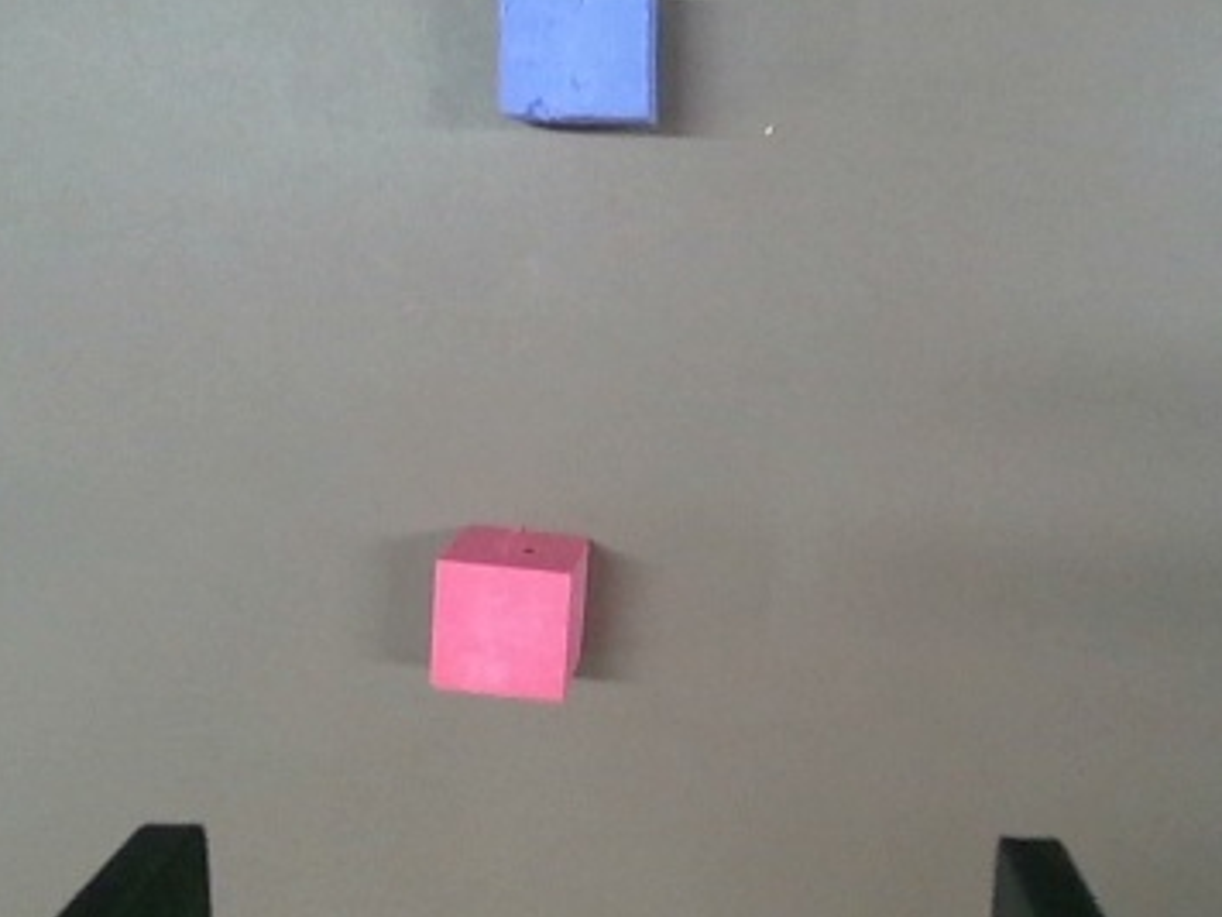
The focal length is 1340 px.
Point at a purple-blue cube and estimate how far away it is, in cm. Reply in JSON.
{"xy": [581, 36], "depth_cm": 53.9}
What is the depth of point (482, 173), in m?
0.61
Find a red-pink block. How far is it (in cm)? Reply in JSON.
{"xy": [506, 582], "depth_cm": 57.7}
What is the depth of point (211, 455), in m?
0.64
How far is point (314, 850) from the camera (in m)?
0.66
